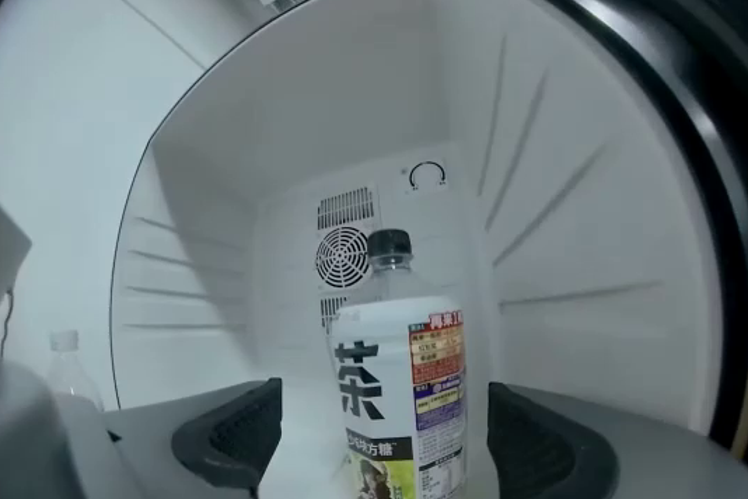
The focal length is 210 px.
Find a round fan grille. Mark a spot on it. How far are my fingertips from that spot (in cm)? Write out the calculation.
Where the fingertips would meet: pixel (362, 377), depth ≈ 10.7 cm
Round fan grille: pixel (341, 260), depth ≈ 26.9 cm
Ahead = object depth − fingertip depth = 26.9 − 10.7 = 16.2 cm
Right of the fingertips ≈ -3.8 cm
Down from the fingertips ≈ -7.7 cm
Distance = √(ahead² + right² + down²) = √(16.2² + (-3.8)² + (-7.7)²) = 18.3 cm
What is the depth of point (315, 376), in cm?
26.9
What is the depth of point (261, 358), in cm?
30.1
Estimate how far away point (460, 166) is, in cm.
23.6
